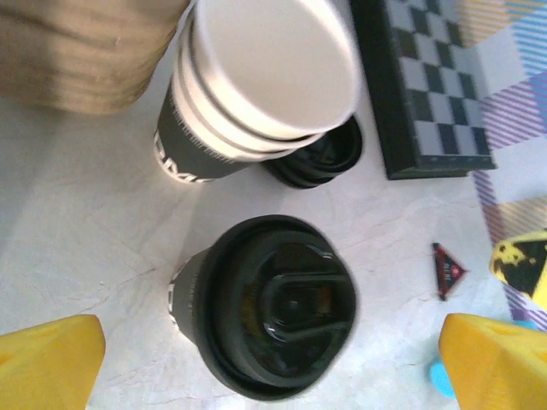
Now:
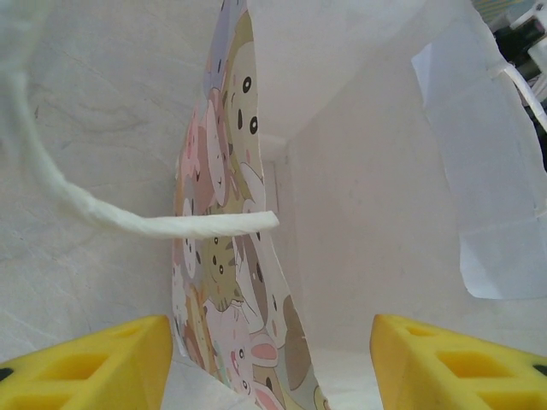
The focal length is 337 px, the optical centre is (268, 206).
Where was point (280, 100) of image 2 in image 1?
out of view
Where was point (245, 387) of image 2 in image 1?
out of view
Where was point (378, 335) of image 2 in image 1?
on the gripper
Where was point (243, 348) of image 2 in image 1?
out of view
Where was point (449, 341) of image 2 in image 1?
on the gripper
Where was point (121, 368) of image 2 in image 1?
on the gripper
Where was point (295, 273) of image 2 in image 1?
out of view
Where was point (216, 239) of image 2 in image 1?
out of view
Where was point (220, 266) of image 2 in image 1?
out of view
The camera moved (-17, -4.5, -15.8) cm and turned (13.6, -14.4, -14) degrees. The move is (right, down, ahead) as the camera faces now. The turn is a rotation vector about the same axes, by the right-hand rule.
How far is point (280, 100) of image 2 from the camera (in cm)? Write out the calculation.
Same point in image 1: out of view, so can't triangulate
Depth ≈ 29.6 cm
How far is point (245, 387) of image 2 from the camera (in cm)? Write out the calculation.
Same point in image 1: out of view, so can't triangulate
Depth ≈ 13.9 cm
